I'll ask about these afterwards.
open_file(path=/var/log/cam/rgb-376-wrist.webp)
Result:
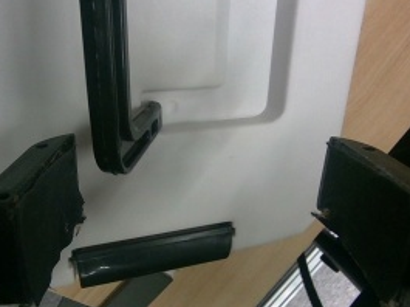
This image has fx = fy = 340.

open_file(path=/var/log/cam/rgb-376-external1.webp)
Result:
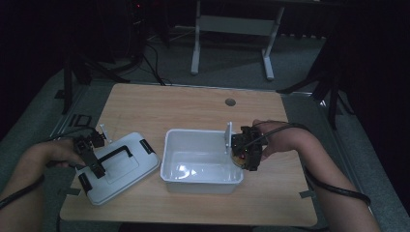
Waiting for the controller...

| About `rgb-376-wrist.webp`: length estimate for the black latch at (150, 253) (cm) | 6.6 |
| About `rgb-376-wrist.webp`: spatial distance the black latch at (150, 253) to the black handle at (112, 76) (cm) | 9.1 |
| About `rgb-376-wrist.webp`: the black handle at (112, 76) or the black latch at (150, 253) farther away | black latch |
